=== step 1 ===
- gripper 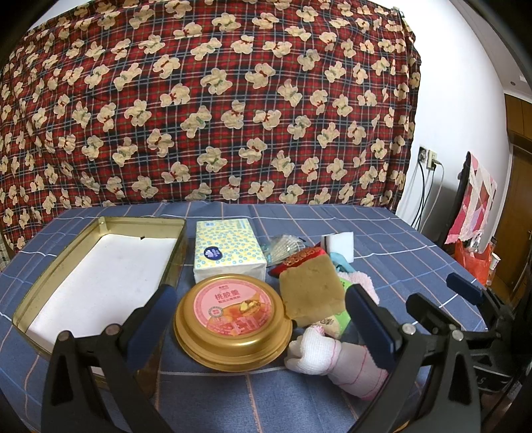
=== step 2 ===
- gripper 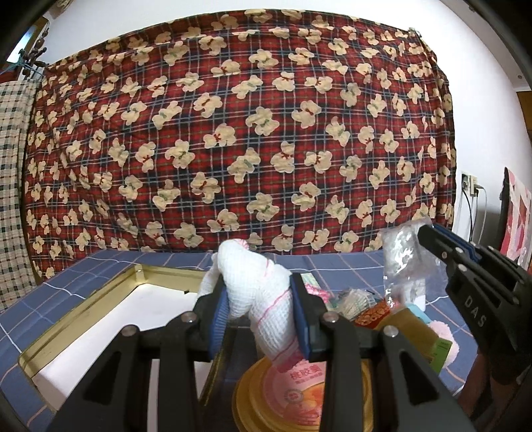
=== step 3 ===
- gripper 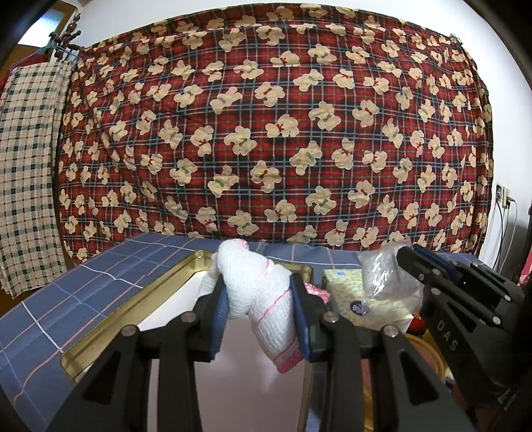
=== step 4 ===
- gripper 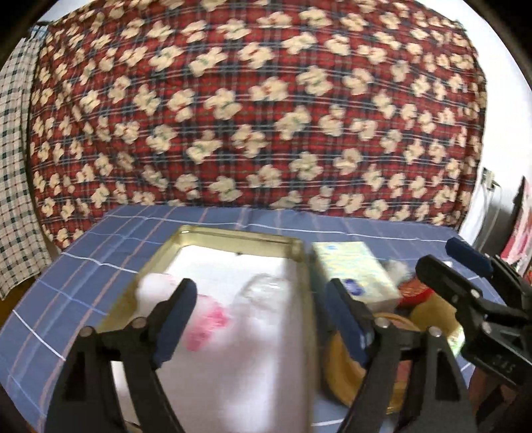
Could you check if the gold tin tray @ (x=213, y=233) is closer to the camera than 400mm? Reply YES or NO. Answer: YES
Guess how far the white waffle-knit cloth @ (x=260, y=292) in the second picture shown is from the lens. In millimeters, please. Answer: The depth is 102mm.
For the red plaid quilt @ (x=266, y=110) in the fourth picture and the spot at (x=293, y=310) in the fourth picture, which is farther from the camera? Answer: The red plaid quilt @ (x=266, y=110) in the fourth picture is the more distant one.
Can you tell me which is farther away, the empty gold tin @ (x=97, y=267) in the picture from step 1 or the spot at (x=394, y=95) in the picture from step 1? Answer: The spot at (x=394, y=95) in the picture from step 1, it's more distant.
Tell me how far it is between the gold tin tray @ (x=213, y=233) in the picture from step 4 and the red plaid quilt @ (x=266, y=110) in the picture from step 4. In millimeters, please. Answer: About 281mm.
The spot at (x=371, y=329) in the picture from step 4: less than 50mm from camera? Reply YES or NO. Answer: NO
